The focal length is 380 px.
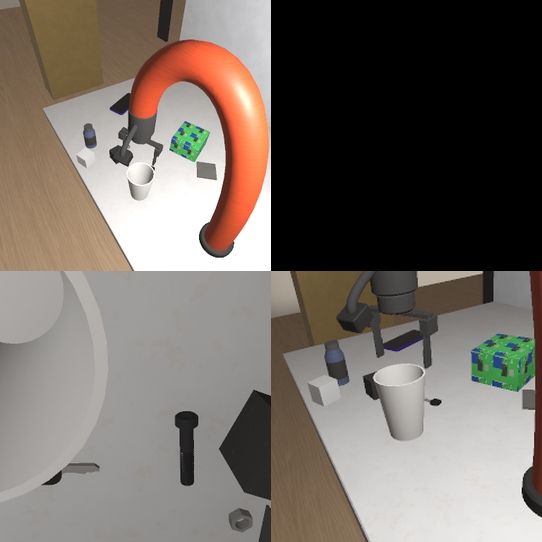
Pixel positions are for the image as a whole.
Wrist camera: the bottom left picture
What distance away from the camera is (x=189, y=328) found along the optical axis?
19.6cm

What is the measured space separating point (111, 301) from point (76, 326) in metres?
0.07

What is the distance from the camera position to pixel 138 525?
0.817ft

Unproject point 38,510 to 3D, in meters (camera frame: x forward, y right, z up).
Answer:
(0.235, -0.061, -0.064)

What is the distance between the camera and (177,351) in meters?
0.20

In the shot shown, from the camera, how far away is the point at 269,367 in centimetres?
21.1

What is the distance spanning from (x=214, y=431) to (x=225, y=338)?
54 mm

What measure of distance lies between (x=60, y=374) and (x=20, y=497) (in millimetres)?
126

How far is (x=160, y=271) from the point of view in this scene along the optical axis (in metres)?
0.18

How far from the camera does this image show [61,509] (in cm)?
23.7

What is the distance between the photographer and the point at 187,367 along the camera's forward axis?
0.20 m

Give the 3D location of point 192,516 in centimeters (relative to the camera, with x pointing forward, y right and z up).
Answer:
(25.1, 3.7, -7.1)

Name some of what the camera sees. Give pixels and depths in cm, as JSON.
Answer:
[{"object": "bolt", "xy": [186, 445], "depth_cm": 21.4}, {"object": "nut", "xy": [243, 523], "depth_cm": 25.4}]

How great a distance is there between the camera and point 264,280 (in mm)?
190
